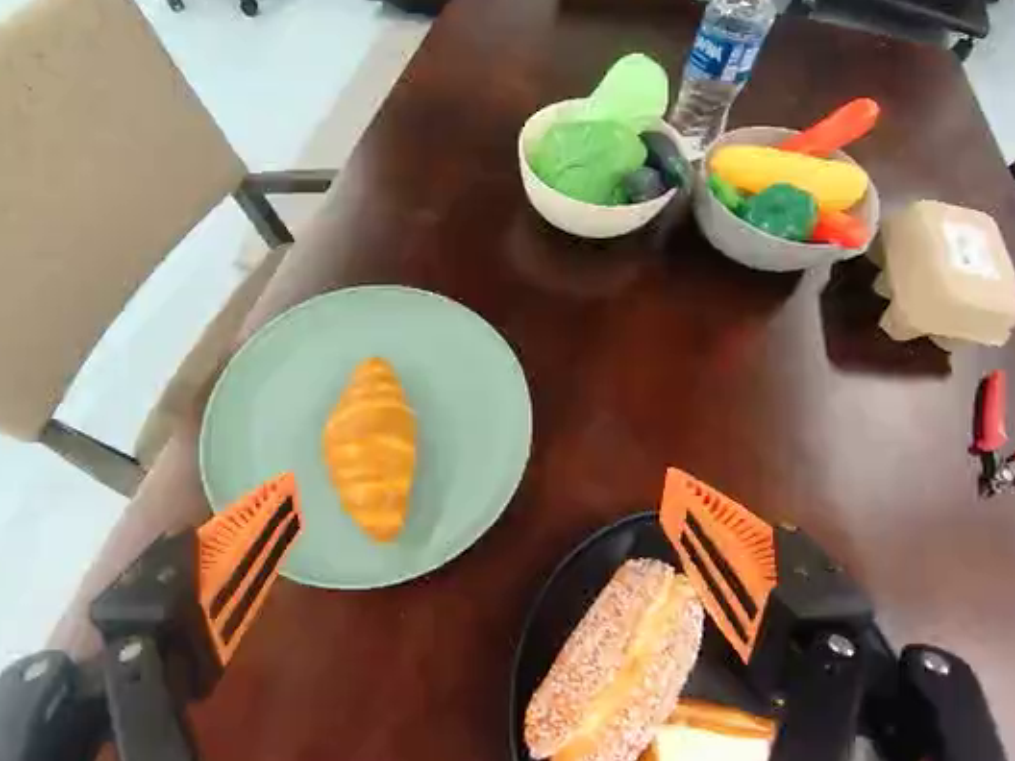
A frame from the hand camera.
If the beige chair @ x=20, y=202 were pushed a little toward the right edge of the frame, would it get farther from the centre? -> No
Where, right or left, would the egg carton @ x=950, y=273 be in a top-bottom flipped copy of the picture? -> Right
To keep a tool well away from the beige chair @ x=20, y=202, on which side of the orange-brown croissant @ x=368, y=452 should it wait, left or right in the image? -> Right
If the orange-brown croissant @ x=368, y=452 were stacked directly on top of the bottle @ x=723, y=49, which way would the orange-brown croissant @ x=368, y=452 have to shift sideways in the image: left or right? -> Right
